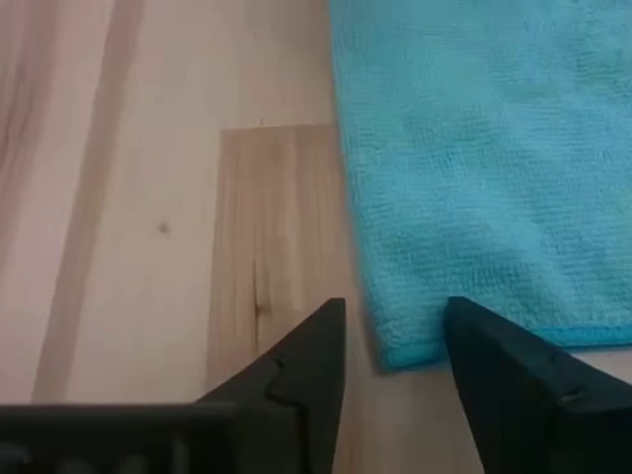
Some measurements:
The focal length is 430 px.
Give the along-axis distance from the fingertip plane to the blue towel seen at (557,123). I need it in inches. 1.2 in
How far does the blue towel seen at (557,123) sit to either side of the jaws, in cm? right by 4.8 cm
